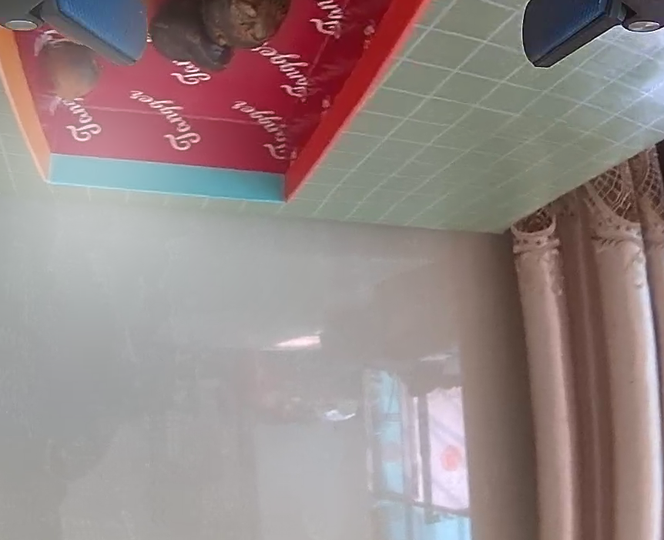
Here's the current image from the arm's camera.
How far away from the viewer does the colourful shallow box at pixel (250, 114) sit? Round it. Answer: About 0.38 meters.
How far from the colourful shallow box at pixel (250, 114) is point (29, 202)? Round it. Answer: About 0.31 meters.
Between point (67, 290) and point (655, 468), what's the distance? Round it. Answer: About 0.68 meters.
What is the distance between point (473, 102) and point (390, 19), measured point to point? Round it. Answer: About 0.17 meters.
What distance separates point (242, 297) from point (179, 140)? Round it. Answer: About 0.27 meters.
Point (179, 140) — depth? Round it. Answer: About 0.37 meters.
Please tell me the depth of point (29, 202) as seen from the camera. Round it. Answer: About 0.54 meters.
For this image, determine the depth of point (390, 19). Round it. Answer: About 0.22 meters.
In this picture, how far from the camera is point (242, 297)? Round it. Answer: About 0.61 meters.
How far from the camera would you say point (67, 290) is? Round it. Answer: About 0.55 meters.
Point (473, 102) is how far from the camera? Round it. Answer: About 0.38 meters.
